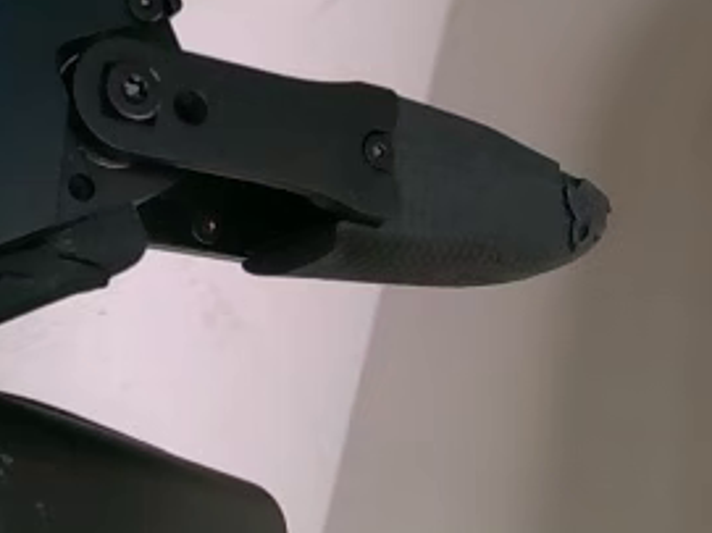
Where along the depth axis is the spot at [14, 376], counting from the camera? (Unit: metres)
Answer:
I'd say 0.360 m.
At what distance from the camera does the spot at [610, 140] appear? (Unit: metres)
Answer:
0.983 m from the camera.
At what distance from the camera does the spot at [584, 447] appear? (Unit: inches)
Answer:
It's roughly 31.1 in from the lens.
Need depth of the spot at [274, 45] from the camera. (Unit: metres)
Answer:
Approximately 0.556 m.
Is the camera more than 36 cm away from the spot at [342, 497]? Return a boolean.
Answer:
True
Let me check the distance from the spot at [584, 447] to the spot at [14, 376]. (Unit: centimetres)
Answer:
52.5 cm
